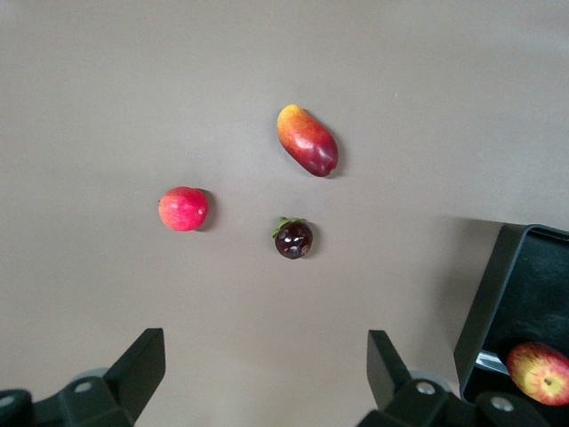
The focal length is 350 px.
Prompt: Let's figure out how wide the dark fruit at [293, 239] is. Answer in inches.
Response: 2.2 in

Prompt: The round pink fruit at [183, 208] width, in inches?
Response: 3.2 in

Prompt: Distance of the dark fruit at [293, 239] from the lens, in inches?
Response: 20.7 in

Prompt: distance camera the mango at [308, 140]
Answer in inches.
Response: 19.7 in

